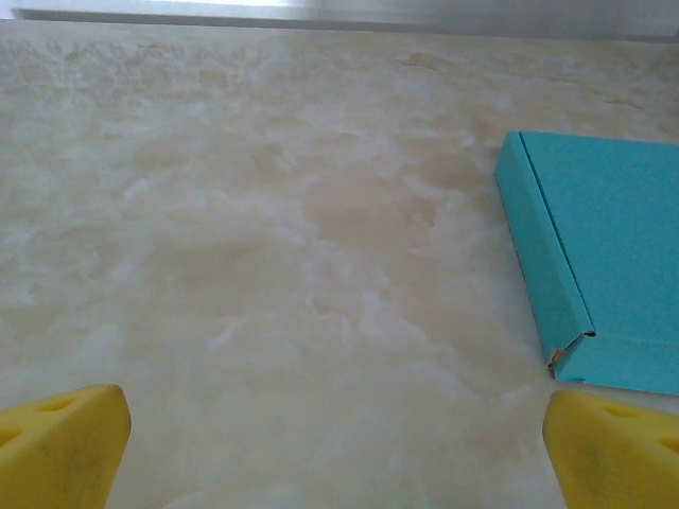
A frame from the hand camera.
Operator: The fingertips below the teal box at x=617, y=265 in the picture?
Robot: yes
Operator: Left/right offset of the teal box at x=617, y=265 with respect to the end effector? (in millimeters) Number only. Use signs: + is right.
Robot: 113
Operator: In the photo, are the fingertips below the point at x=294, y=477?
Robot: no
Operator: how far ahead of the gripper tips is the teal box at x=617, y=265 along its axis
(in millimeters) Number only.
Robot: 79
